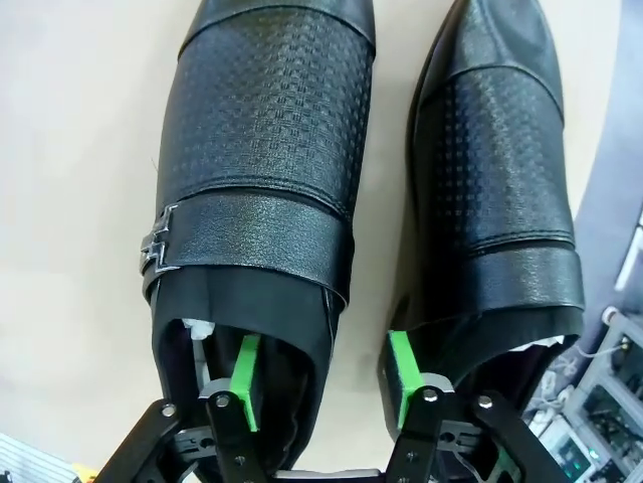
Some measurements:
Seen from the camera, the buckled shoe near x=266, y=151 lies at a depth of 108 millimetres.
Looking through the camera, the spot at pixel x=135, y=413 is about 231 millimetres away.
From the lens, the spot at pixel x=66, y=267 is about 187 millimetres away.
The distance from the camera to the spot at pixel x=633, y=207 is 1230 millimetres.
